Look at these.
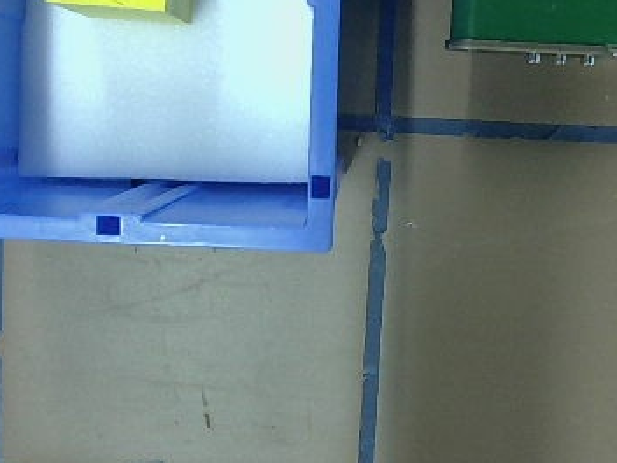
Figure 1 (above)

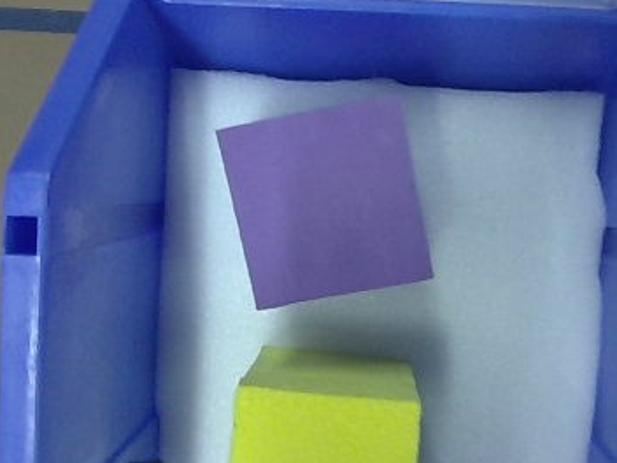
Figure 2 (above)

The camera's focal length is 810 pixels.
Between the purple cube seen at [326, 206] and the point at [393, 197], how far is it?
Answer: about 0.9 inches
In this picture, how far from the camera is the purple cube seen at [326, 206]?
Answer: about 10.7 inches
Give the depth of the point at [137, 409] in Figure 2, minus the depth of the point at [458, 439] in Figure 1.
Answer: -8.4 inches
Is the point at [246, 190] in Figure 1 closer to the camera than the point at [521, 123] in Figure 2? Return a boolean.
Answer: false
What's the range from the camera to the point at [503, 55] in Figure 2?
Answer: about 11.5 inches
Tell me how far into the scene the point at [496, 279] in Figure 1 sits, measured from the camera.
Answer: about 19.7 inches
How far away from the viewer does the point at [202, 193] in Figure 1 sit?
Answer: about 17.8 inches
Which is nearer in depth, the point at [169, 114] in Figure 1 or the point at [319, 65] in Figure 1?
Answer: the point at [319, 65] in Figure 1
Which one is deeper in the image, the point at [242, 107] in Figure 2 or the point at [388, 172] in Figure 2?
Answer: the point at [242, 107] in Figure 2
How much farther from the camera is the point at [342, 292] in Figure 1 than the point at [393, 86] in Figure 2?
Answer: 7.8 inches
